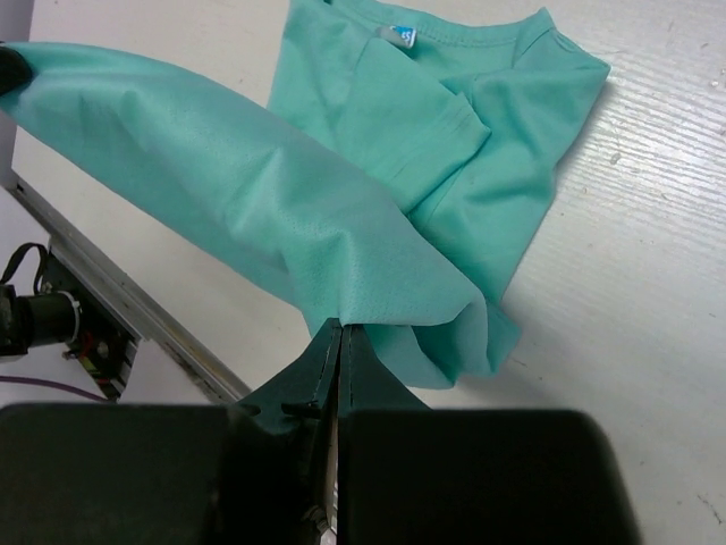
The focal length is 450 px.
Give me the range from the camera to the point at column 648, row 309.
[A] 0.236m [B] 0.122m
[A] 0.236m
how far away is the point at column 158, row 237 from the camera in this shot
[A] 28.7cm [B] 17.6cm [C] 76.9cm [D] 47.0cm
[D] 47.0cm
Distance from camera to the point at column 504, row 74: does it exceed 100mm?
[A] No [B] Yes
[B] Yes
